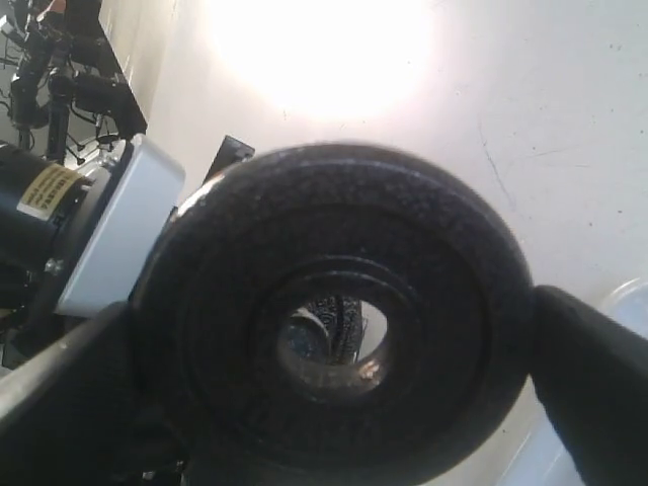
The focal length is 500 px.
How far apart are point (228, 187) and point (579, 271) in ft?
0.547

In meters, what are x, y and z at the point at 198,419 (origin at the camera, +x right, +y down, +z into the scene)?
(-0.025, 0.040, 0.101)

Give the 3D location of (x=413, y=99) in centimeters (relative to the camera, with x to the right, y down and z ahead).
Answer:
(5.6, -7.6, 31.2)

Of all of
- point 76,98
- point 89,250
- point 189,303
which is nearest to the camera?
point 189,303

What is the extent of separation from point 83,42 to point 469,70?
1784mm

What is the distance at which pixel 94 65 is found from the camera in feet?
5.771

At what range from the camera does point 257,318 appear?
9.9 cm

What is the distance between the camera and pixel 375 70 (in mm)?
353

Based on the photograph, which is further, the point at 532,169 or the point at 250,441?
the point at 532,169

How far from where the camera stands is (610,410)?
0.081 metres

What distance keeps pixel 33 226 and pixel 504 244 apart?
0.197 m

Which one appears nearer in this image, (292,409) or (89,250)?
(292,409)

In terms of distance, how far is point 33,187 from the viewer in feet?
0.716

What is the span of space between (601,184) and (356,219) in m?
0.150

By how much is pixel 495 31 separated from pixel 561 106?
0.211 ft

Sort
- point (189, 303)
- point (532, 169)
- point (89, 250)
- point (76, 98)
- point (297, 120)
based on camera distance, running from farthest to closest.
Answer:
point (76, 98) > point (297, 120) > point (532, 169) > point (89, 250) > point (189, 303)

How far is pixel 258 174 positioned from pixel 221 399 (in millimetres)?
46

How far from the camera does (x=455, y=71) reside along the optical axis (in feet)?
0.931

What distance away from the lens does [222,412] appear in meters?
0.101

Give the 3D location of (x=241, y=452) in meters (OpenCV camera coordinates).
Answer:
(-0.017, 0.047, 0.102)

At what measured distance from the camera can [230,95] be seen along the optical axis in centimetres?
61.5

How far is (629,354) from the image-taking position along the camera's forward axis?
0.079 meters

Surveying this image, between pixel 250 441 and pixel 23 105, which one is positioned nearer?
pixel 250 441
